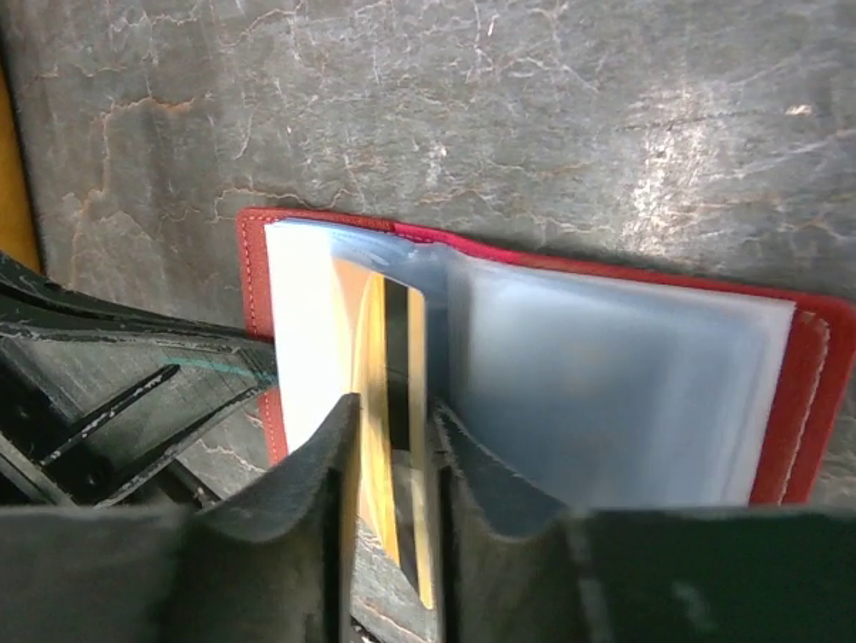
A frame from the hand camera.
Operator: distance gripper fingertips→the small red folding card holder located at (822, 327)?
Robot: 95 millimetres.
